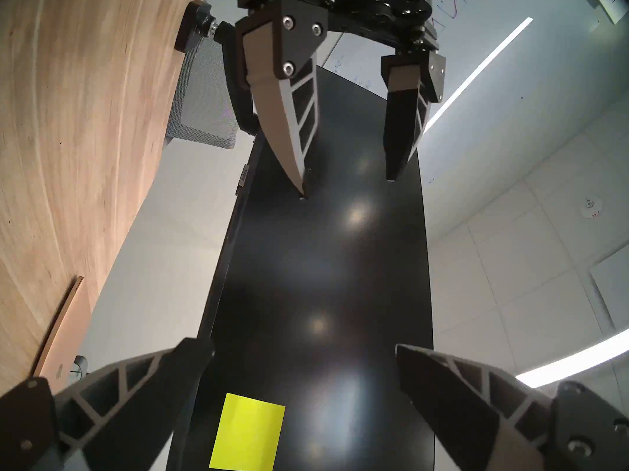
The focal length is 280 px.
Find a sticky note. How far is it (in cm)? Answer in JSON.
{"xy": [245, 445], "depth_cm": 29.2}
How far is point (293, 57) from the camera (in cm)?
11.0
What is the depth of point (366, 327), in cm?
41.6
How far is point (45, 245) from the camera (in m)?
0.306
